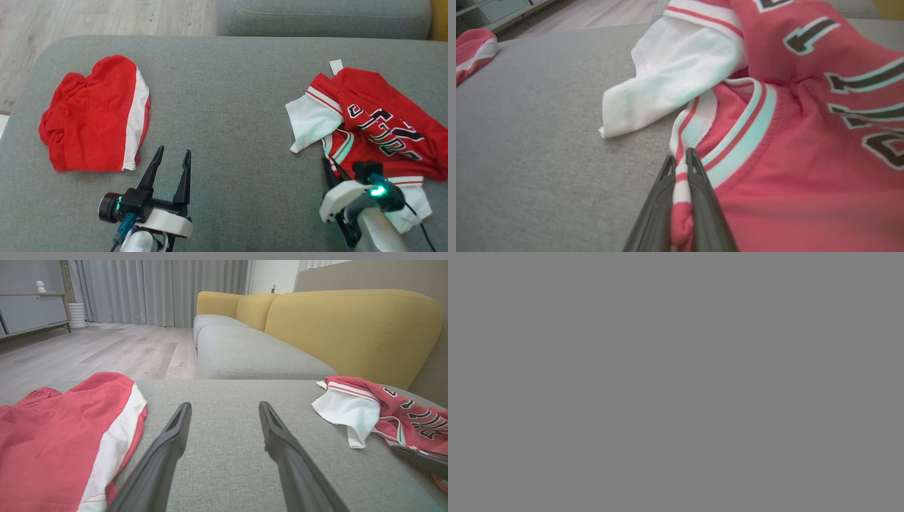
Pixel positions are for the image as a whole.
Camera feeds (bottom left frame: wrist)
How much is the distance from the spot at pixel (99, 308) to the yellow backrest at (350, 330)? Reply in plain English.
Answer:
Estimated: 382.4 centimetres.
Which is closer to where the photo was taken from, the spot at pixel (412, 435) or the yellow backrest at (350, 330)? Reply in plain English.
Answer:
The spot at pixel (412, 435) sits closer.
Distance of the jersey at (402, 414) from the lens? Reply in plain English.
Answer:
Roughly 25.8 centimetres.
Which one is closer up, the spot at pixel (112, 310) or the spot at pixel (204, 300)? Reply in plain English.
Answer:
The spot at pixel (204, 300).
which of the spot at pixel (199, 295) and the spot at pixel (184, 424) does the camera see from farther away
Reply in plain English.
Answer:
I'd go with the spot at pixel (199, 295).
